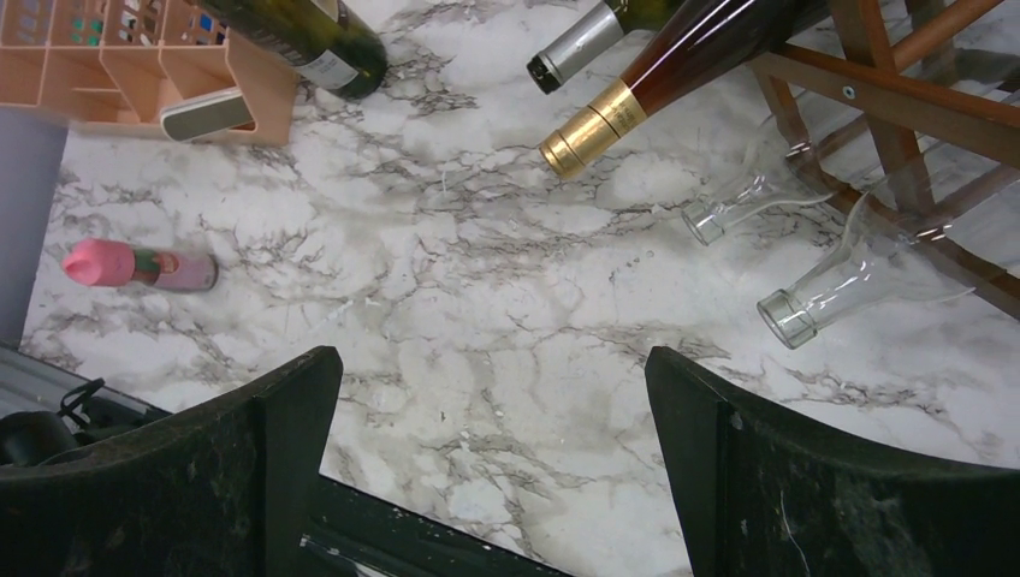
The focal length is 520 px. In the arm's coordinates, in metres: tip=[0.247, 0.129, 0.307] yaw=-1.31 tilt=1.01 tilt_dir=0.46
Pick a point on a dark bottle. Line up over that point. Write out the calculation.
Dark bottle: pixel (717, 33)
Going straight down, the gripper lands at: (617, 351)
Offset right in the image ≈ 0.076 m
Offset up in the image ≈ 0.168 m
Image right, in the arm's axes = (cos(yaw), sin(yaw)) = (cos(-1.31), sin(-1.31)) = (0.258, -0.966)
Image up, in the arm's axes = (-sin(yaw), cos(yaw)) = (0.966, 0.258)
Move = offset right × image right + offset up × image up = 0.076 × (0.258, -0.966) + 0.168 × (0.966, 0.258) = (0.182, -0.030) m
New position = tip + move = (0.247, 0.129) + (0.182, -0.030) = (0.429, 0.099) m
Distance to move = √(0.182² + (-0.030)²) = 0.184 m
Lined up before moving (within 0.02 m)? 0.184 ≥ 0.02, so no
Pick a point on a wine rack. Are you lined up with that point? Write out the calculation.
Wine rack: pixel (905, 105)
Going straight down, the gripper lands at: (617, 351)
Offset right in the image ≈ 0.147 m
Offset up in the image ≈ 0.106 m
Image right, in the arm's axes = (cos(yaw), sin(yaw)) = (cos(-1.31), sin(-1.31)) = (0.258, -0.966)
Image up, in the arm's axes = (-sin(yaw), cos(yaw)) = (0.966, 0.258)
Move = offset right × image right + offset up × image up = 0.147 × (0.258, -0.966) + 0.106 × (0.966, 0.258) = (0.140, -0.115) m
New position = tip + move = (0.247, 0.129) + (0.140, -0.115) = (0.387, 0.014) m
Distance to move = √(0.140² + (-0.115)²) = 0.181 m
Lined up (within 0.02 m)? 0.181 ≥ 0.02, so no
